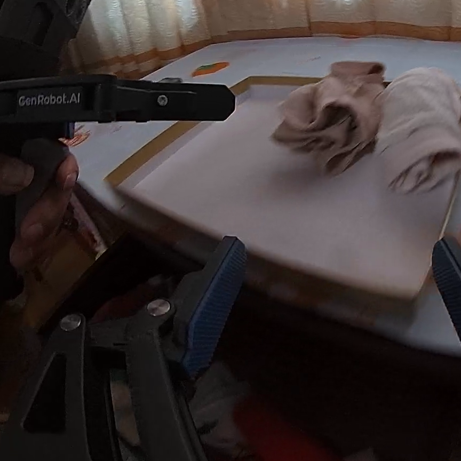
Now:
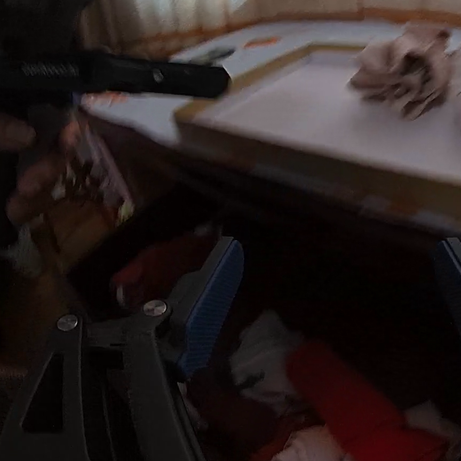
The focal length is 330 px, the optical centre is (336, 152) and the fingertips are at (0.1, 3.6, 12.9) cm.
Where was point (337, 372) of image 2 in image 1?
[277, 425]
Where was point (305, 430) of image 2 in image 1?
out of view
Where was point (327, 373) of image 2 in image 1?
[268, 426]
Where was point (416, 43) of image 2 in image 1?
[341, 88]
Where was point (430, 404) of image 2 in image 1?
[369, 451]
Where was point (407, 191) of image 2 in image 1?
[312, 282]
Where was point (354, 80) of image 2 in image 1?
[277, 134]
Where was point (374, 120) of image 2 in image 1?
[299, 176]
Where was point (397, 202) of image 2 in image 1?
[302, 293]
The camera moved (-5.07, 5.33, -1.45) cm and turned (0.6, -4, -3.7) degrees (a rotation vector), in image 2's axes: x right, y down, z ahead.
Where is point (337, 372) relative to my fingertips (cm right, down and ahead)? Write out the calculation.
In image 1: (277, 425)
Lens distortion: too large to triangulate
Depth ~ 21.9 cm
Right of the camera ~ 0.1 cm
Down from the camera ~ 17.4 cm
Offset = (right, down, depth) - fingertips = (0.1, 17.4, 21.9) - (0.1, 3.6, 12.9) = (0.0, 13.8, 9.0) cm
Is that point where the fingertips would close? no
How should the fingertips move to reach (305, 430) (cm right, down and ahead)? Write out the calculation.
In image 1: out of view, so can't triangulate
Depth ~ 19.2 cm
Right of the camera ~ -2.4 cm
Down from the camera ~ 22.3 cm
Offset = (right, down, depth) - fingertips = (-2.4, 22.3, 19.2) - (0.1, 3.6, 12.9) = (-2.5, 18.7, 6.3) cm
Is that point where the fingertips would close? no
